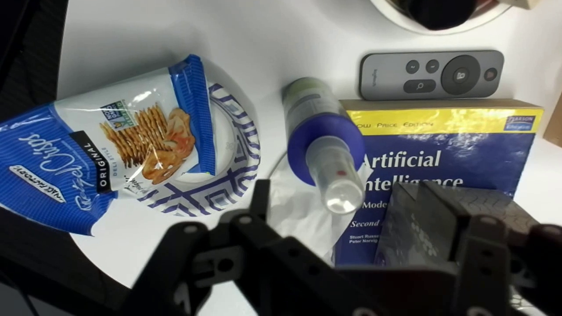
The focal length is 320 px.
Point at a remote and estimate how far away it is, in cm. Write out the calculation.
Position in the image: (432, 75)
Opposite edges: (359, 77), (501, 73)
Span in the image = sqrt((501 - 359)^2 + (77 - 73)^2) = 142 px
Real span ≈ 14.0 cm
Depth = focal length * real span / span in the image = 320 * 14.0 / 142 = 31.5 cm
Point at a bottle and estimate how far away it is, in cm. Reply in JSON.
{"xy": [322, 127], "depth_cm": 19.5}
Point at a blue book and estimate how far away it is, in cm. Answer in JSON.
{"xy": [444, 144], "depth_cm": 30.6}
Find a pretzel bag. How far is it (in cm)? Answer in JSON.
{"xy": [131, 136], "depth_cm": 27.3}
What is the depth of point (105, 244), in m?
0.40
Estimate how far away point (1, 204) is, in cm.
25.0
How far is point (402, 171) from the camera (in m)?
0.32
